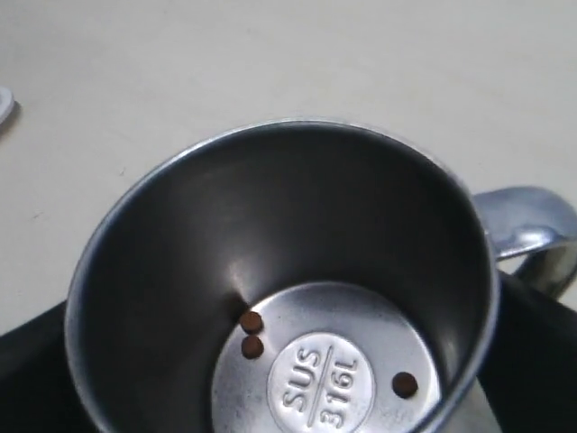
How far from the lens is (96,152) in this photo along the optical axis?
0.854 ft

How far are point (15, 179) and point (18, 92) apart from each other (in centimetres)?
10.1

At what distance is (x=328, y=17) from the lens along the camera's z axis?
0.316m

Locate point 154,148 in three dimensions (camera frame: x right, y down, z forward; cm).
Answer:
(-7.5, -2.9, 25.2)

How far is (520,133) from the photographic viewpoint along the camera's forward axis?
21.1 cm

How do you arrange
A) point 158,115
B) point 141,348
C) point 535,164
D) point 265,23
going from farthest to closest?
point 265,23 > point 158,115 > point 535,164 > point 141,348

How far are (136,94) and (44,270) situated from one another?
0.135 meters

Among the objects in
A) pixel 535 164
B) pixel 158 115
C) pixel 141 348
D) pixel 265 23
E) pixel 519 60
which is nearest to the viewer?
pixel 141 348

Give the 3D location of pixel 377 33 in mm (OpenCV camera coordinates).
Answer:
(58, -108, 291)

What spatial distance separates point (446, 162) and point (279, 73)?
124mm

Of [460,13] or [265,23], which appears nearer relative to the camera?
[460,13]

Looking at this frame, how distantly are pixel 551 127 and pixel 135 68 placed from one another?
10.30 inches

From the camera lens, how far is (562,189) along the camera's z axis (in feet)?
0.610

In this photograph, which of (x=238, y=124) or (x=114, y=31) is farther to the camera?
(x=114, y=31)

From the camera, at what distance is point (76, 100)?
302mm

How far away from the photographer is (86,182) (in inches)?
9.58

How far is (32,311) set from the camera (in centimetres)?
19.2

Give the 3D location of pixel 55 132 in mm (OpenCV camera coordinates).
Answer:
(-146, -42, 281)

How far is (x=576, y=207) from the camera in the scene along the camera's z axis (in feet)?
0.588

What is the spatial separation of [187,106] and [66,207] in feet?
0.299

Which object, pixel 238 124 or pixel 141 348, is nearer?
pixel 141 348

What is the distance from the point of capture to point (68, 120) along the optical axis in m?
0.287

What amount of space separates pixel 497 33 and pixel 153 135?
8.36 inches
